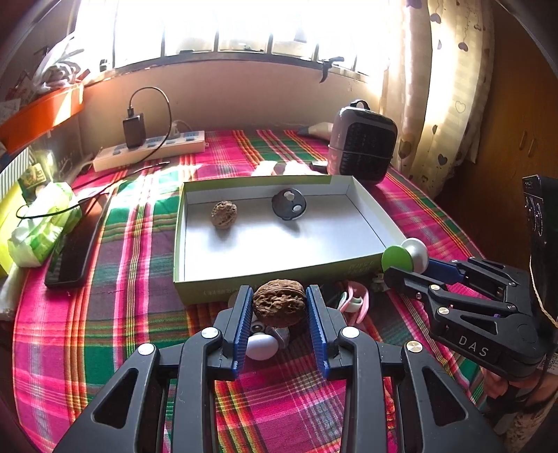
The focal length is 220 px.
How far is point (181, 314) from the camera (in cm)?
16.2
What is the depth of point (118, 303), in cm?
15.4
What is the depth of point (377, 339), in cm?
16.6
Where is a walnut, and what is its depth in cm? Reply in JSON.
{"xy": [279, 301], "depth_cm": 10.5}
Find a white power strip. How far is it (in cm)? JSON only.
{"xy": [188, 142], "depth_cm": 36.3}
